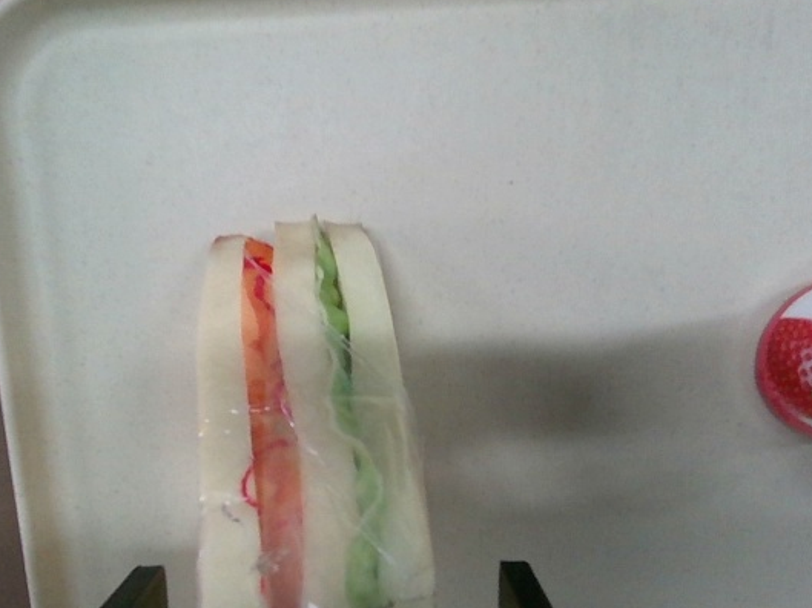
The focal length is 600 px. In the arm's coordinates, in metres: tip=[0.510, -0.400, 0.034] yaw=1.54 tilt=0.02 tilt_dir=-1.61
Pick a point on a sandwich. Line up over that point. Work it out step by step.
Sandwich: pixel (315, 472)
Where the gripper would land: (328, 548)
Gap right in the picture ≈ 0.002 m
Gap up in the picture ≈ 0.035 m
Picture right, in the arm's axes = (cos(yaw), sin(yaw)) = (cos(1.54), sin(1.54)) = (0.031, 1.000)
Picture up, in the arm's axes = (-sin(yaw), cos(yaw)) = (-1.000, 0.031)
Move = gap right × picture right + gap up × picture up = 0.002 × (0.031, 1.000) + 0.035 × (-1.000, 0.031) = (-0.035, 0.003) m
Target = tip + move = (0.510, -0.400) + (-0.035, 0.003) = (0.475, -0.397) m
Length of the move = √((-0.035)² + 0.003²) = 0.035 m
Already lined up (within 0.02 m)? 0.035 ≥ 0.02, so no
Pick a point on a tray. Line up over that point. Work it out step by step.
Tray: pixel (568, 165)
Where the gripper would land: (328, 548)
Gap right in the picture ≈ 0.071 m
Gap up in the picture ≈ 0.105 m
Picture right, in the arm's axes = (cos(yaw), sin(yaw)) = (cos(1.54), sin(1.54)) = (0.031, 1.000)
Picture up, in the arm's axes = (-sin(yaw), cos(yaw)) = (-1.000, 0.031)
Move = gap right × picture right + gap up × picture up = 0.071 × (0.031, 1.000) + 0.105 × (-1.000, 0.031) = (-0.103, 0.074) m
Target = tip + move = (0.510, -0.400) + (-0.103, 0.074) = (0.407, -0.326) m
Length of the move = √((-0.103)² + 0.074²) = 0.127 m
Already lined up (within 0.02 m)? 0.127 ≥ 0.02, so no
